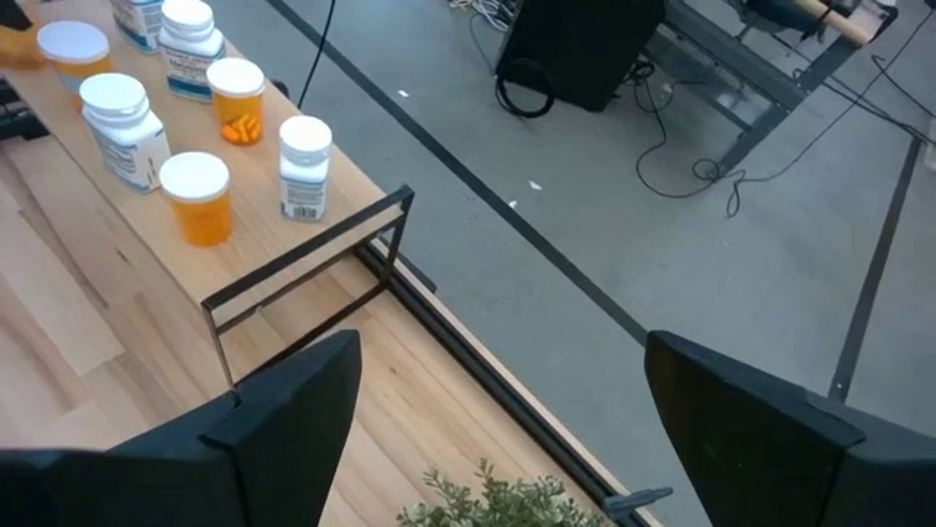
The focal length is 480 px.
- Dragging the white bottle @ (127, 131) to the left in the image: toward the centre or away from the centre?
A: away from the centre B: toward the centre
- A
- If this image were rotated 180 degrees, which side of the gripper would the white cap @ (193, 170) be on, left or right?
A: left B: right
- B
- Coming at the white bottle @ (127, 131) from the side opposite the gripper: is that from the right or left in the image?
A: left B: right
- A
